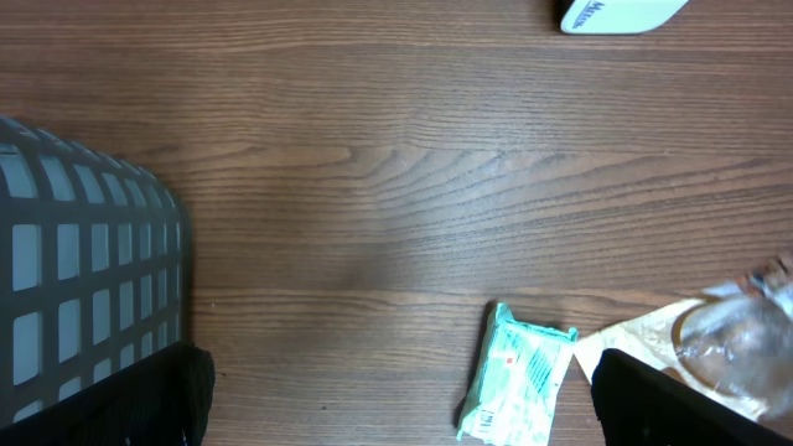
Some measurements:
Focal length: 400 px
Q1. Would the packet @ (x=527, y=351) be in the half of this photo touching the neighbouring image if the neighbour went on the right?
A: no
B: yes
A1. B

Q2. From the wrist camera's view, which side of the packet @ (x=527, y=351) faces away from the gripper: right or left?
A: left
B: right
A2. B

